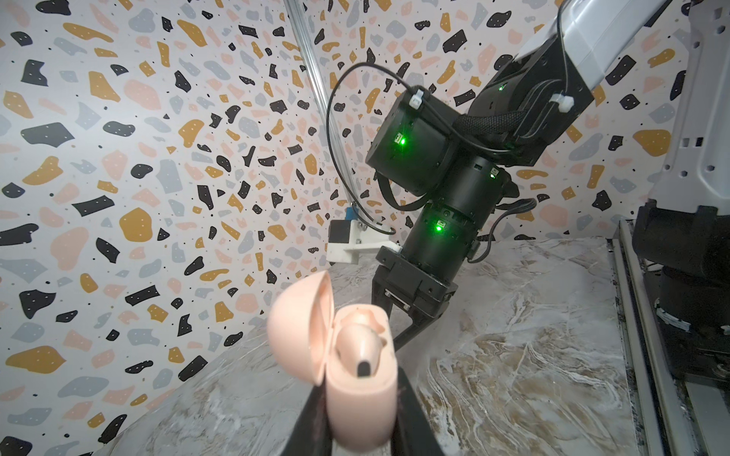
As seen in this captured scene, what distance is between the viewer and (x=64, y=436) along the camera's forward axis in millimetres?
451

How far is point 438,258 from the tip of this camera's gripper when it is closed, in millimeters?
157

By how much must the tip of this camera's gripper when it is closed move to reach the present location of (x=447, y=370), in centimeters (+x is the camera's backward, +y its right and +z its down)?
(-28.8, 13.1, 13.0)

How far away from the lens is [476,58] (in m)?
0.634

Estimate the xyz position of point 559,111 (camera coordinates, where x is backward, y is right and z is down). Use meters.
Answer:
(-0.194, 0.151, -0.091)

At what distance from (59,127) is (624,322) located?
3.128ft

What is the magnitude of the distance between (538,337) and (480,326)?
0.082 meters

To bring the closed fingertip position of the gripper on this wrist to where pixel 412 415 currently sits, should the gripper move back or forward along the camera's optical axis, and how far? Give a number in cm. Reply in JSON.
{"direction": "back", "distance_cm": 2.4}

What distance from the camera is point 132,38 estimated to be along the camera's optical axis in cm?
52.9

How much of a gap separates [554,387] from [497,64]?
0.646m

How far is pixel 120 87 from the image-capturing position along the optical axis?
513mm

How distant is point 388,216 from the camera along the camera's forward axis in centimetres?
96.5

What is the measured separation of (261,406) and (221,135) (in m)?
0.594

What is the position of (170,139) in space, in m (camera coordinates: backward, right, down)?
(-0.577, -0.426, -0.214)

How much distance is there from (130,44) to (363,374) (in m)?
0.773

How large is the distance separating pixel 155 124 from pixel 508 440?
0.798 meters

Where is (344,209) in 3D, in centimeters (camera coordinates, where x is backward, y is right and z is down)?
(-98.2, -6.1, -10.8)

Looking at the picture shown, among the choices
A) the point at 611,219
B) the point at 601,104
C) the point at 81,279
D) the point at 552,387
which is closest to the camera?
the point at 552,387

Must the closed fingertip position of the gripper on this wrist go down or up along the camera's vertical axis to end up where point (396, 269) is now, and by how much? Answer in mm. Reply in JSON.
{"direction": "up", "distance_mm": 27}

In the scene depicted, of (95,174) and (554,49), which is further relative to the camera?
(95,174)

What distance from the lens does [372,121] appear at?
84.7 centimetres

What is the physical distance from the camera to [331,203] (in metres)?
0.937

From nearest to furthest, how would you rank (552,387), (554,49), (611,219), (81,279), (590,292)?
(554,49)
(552,387)
(590,292)
(81,279)
(611,219)

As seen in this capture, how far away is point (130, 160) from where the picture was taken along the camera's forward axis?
526 mm

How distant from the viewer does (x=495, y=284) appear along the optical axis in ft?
1.715

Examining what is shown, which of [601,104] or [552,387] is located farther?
[601,104]
